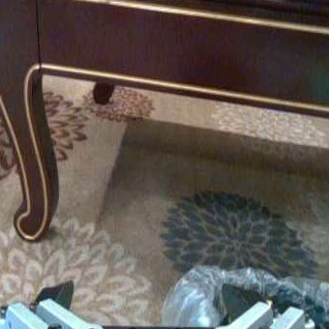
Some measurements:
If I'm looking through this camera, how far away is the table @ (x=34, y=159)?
0.666 meters from the camera.
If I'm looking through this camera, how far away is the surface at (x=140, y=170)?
1.003 meters from the camera.
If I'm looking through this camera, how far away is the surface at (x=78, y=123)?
1.174 meters from the camera.
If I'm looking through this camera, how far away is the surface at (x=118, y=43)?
0.566 meters from the camera.
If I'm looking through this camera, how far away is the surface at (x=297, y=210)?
0.960 meters from the camera.
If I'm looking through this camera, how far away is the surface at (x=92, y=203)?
0.848 meters from the camera.
